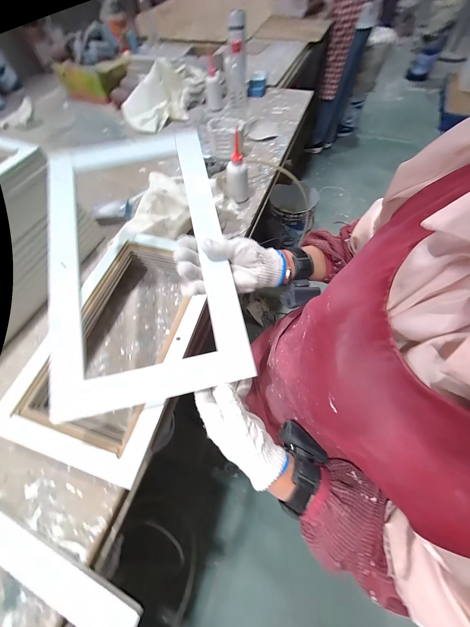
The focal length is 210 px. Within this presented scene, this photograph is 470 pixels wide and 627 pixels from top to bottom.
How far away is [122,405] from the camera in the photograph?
10.25 inches

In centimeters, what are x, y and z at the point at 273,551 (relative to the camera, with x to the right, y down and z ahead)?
(16.1, 98.9, 88.0)

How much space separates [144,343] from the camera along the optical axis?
1.478 ft

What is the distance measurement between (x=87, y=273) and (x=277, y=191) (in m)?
1.093

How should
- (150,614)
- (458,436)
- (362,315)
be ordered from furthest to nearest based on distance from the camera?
(150,614) → (362,315) → (458,436)

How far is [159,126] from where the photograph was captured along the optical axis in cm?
86.7

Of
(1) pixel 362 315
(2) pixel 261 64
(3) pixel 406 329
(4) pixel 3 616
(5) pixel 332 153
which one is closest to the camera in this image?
(3) pixel 406 329

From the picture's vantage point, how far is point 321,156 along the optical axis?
2026mm

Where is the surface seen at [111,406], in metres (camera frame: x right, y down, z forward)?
(-0.152, 0.115, 0.261)

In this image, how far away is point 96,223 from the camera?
1.892 feet

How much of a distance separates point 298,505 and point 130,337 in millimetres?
407

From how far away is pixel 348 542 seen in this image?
220mm

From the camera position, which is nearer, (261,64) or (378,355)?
(378,355)

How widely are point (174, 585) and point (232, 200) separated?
1384mm

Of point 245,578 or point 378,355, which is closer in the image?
point 378,355

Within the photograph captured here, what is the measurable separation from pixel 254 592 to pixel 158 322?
45.60 inches

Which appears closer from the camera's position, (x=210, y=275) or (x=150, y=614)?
(x=210, y=275)

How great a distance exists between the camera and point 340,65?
1564mm

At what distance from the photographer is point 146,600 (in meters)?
0.788

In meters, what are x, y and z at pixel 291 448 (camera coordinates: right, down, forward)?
(0.080, 0.193, 0.303)

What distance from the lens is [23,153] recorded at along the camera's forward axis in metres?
0.406

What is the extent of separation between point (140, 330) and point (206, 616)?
3.800 ft

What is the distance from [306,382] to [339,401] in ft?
0.211
